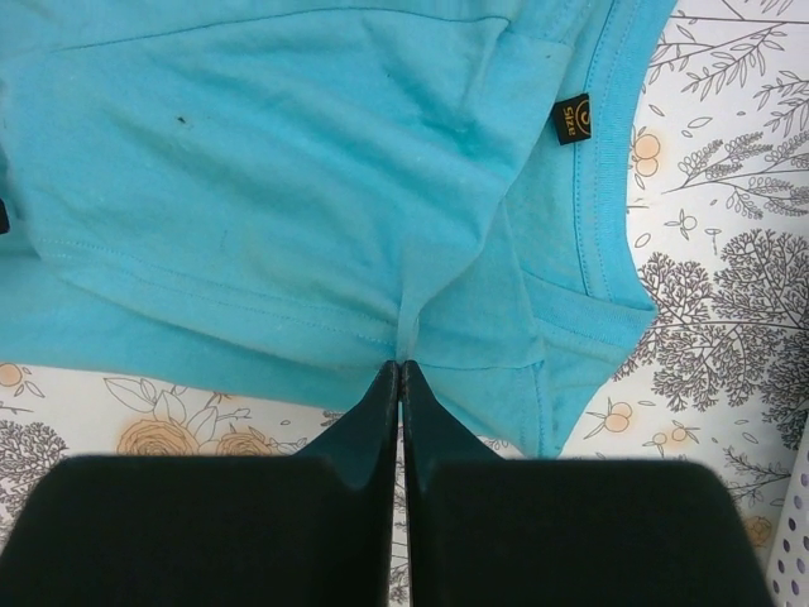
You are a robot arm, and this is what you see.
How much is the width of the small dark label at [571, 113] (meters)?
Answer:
0.014 meters wide.
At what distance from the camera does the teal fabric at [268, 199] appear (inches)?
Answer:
Looks like 7.3 inches.
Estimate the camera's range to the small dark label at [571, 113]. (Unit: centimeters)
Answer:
Its depth is about 18.5 centimeters.
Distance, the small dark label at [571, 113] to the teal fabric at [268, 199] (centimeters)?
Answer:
Just about 11.8 centimeters.
